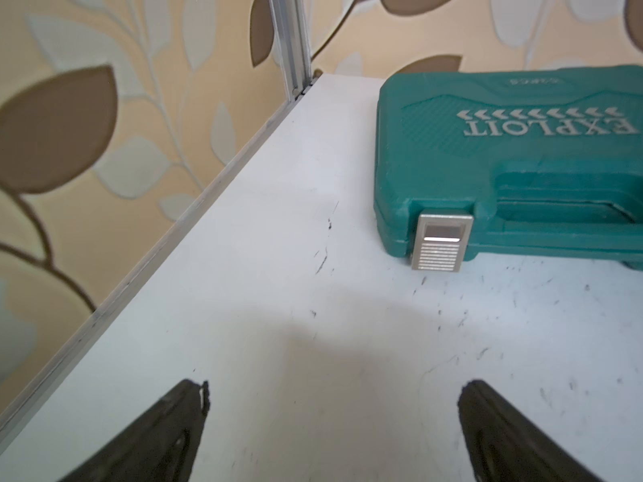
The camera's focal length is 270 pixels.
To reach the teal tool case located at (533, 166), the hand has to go right.
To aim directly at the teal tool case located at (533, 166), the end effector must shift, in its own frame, up.
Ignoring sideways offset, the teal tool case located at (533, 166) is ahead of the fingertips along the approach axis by 4.7 inches.
